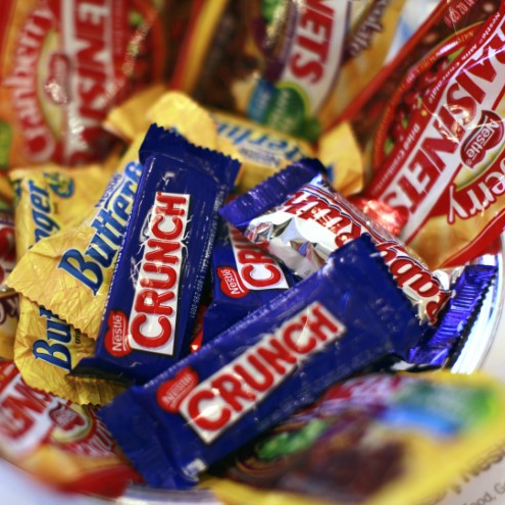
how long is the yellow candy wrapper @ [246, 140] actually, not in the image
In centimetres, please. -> 9.0 centimetres
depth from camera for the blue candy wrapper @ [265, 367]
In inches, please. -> 9.5 inches
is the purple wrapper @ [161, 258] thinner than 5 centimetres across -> yes
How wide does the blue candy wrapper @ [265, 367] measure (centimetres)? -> 2.9 centimetres
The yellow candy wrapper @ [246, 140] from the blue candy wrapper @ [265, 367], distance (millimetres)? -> 98 millimetres
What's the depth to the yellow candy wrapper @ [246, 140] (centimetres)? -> 30.8 centimetres
